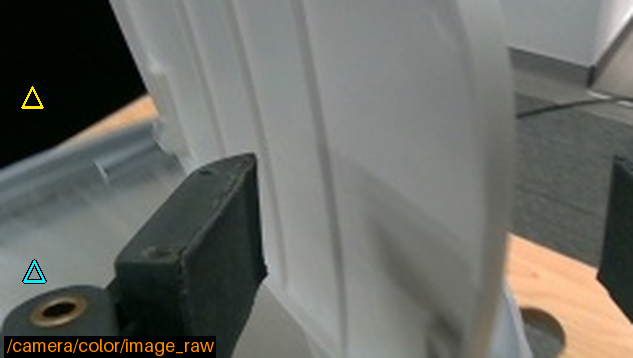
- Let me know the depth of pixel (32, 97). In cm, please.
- 138.6 cm
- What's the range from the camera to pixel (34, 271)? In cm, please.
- 22.6 cm
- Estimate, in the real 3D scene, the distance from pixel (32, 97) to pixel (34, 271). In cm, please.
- 130.3 cm
